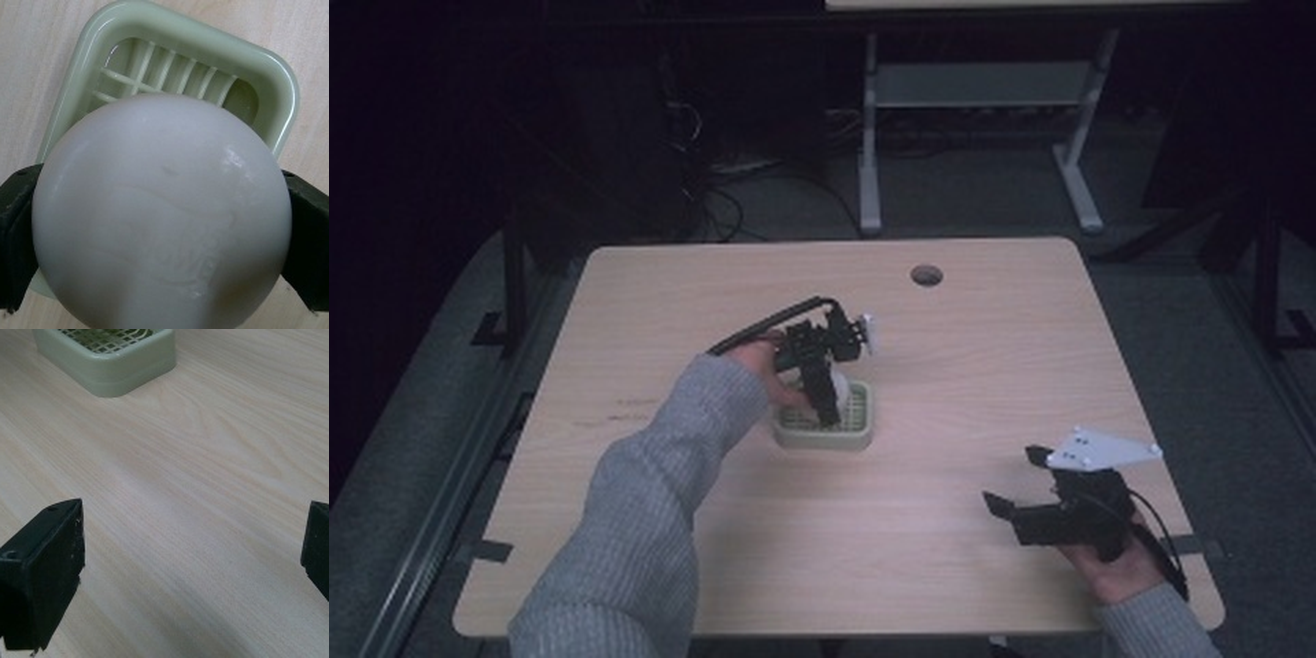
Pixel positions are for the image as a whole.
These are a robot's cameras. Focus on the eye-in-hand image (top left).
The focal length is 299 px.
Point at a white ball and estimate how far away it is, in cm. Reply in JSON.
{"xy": [162, 211], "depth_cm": 6.6}
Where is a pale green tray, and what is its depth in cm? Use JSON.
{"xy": [284, 88], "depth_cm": 10.8}
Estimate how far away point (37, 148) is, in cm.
14.5
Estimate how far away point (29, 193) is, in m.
0.08
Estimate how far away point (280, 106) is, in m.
0.11
